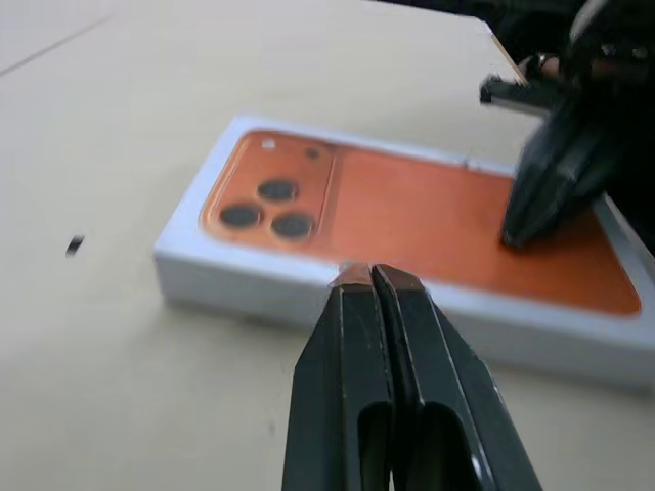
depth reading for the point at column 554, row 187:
14 cm
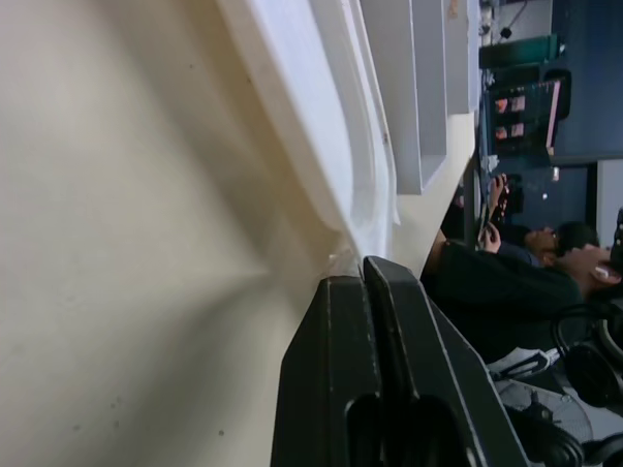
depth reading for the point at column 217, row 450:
9 cm
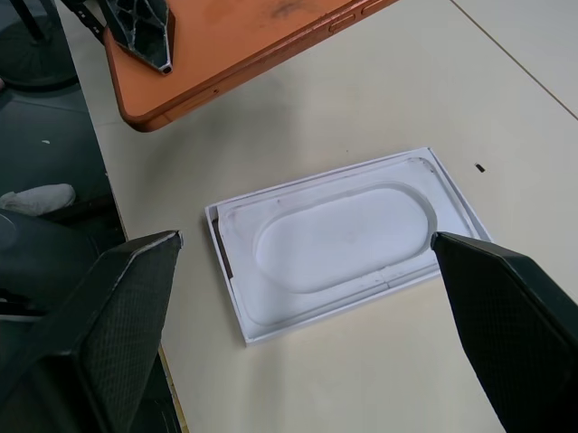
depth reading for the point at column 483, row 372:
8 cm
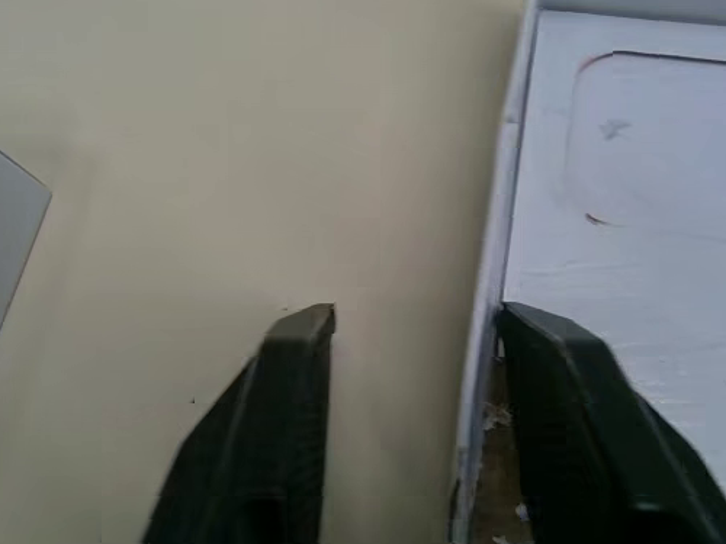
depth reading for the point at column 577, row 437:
6 cm
